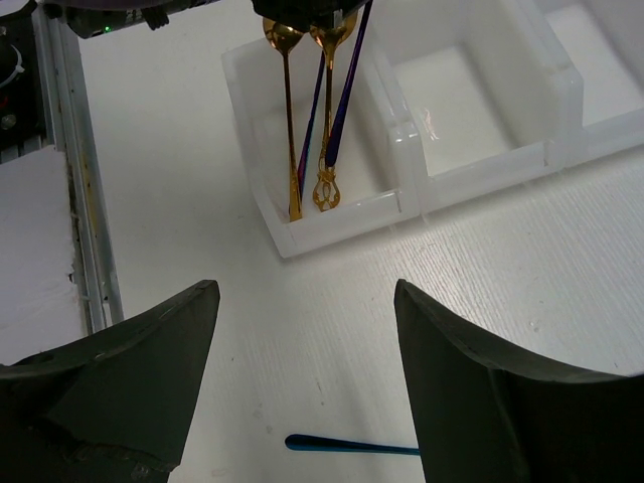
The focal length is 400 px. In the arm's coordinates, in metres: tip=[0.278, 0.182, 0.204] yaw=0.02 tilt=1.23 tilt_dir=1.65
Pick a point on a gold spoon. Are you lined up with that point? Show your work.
Gold spoon: at (283, 37)
Spot straight below the gripper: (348, 343)
Gap right in the image ≈ -0.043 m
Gap up in the image ≈ 0.239 m
Image right, in the arm's axes = (cos(yaw), sin(yaw)) = (cos(0.02), sin(0.02)) = (1.000, 0.020)
Image up, in the arm's axes = (-sin(yaw), cos(yaw)) = (-0.020, 1.000)
Move = gap right · image right + gap up · image up = -0.043 · (1.000, 0.020) + 0.239 · (-0.020, 1.000) = (-0.048, 0.238) m
New position = tip + move = (0.278, 0.182) + (-0.048, 0.238) = (0.230, 0.420) m
Length of the move = √((-0.048)² + 0.238²) = 0.243 m
Lined up (within 0.02 m)? 0.243 ≥ 0.02, so no
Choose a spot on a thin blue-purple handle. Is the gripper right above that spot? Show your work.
Thin blue-purple handle: at (338, 123)
Spot straight below the gripper: (348, 343)
Gap right in the image ≈ -0.001 m
Gap up in the image ≈ 0.174 m
Image right, in the arm's axes = (cos(yaw), sin(yaw)) = (cos(0.02), sin(0.02)) = (1.000, 0.020)
Image up, in the arm's axes = (-sin(yaw), cos(yaw)) = (-0.020, 1.000)
Move = gap right · image right + gap up · image up = -0.001 · (1.000, 0.020) + 0.174 · (-0.020, 1.000) = (-0.004, 0.174) m
New position = tip + move = (0.278, 0.182) + (-0.004, 0.174) = (0.274, 0.356) m
Length of the move = √((-0.004)² + 0.174²) = 0.174 m
Lined up (within 0.02 m)? 0.174 ≥ 0.02, so no
